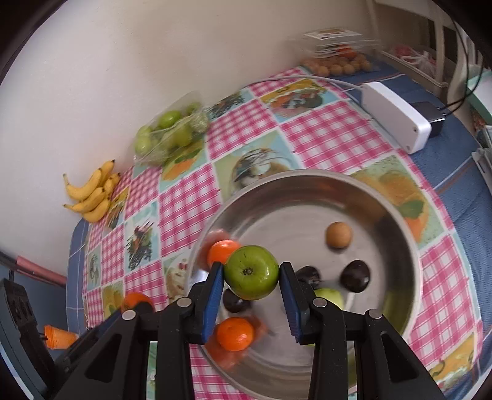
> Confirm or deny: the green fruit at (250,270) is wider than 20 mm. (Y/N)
Y
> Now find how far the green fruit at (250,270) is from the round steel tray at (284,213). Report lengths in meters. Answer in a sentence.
Between the round steel tray at (284,213) and the green fruit at (250,270), the distance is 0.115 m.
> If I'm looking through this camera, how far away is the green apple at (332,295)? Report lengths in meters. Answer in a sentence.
Looking through the camera, the green apple at (332,295) is about 0.136 m away.
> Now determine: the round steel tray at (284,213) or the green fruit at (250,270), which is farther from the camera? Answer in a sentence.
Between the round steel tray at (284,213) and the green fruit at (250,270), the more distant from the lens is the round steel tray.
